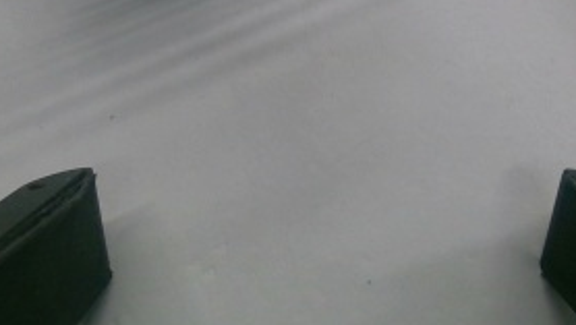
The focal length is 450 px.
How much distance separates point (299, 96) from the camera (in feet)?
0.37

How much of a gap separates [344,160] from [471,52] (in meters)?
0.05

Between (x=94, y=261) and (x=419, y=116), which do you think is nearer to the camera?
(x=94, y=261)

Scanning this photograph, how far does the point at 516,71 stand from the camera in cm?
11.7

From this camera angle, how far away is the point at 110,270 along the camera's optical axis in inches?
3.70

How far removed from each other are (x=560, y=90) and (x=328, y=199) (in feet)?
0.22

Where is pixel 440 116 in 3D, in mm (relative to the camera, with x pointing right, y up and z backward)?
(38, 11, -111)

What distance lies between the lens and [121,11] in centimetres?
12.6

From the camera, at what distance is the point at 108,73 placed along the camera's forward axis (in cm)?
11.7

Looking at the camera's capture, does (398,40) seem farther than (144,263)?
Yes

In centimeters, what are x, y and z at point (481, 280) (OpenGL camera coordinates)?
(4.1, -2.5, -9.3)

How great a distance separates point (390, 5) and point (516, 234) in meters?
0.07

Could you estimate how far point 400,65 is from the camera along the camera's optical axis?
0.386ft

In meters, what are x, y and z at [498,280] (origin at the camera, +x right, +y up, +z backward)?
(0.045, -0.025, -0.093)

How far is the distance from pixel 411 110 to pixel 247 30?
49 millimetres

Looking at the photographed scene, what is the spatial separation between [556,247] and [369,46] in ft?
0.22

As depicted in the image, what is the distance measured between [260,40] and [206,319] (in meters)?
0.07

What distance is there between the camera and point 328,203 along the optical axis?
0.330 feet

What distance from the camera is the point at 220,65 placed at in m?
0.12

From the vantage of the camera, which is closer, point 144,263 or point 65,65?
point 144,263

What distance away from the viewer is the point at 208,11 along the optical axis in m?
0.13
